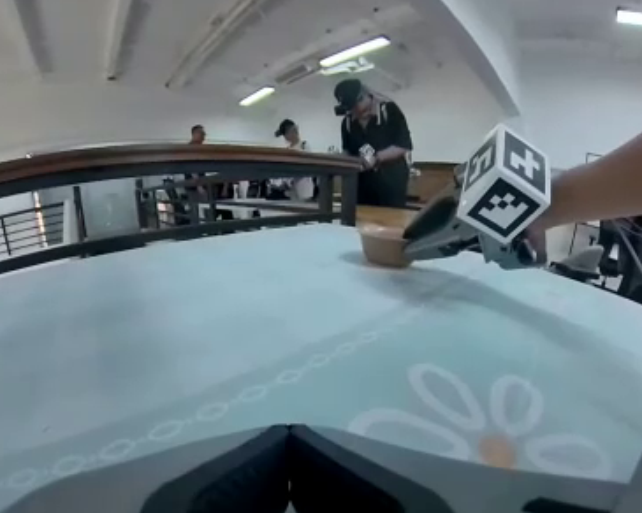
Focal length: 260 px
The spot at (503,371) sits 18.2 centimetres from the camera.
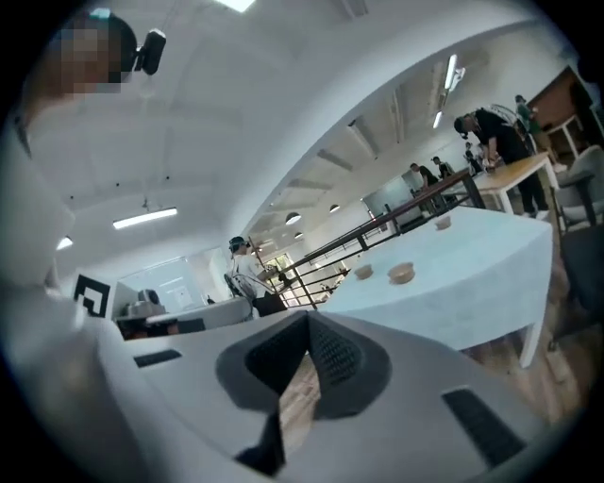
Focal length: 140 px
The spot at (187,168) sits 235.4 centimetres from the camera.
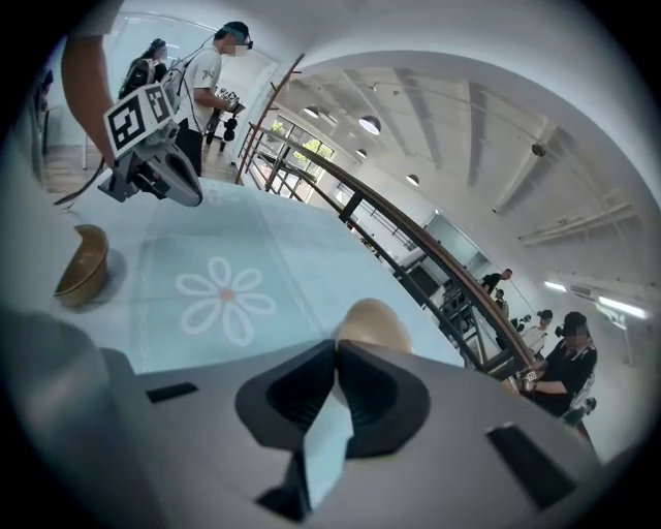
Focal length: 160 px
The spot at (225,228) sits 31.6 centimetres from the camera.
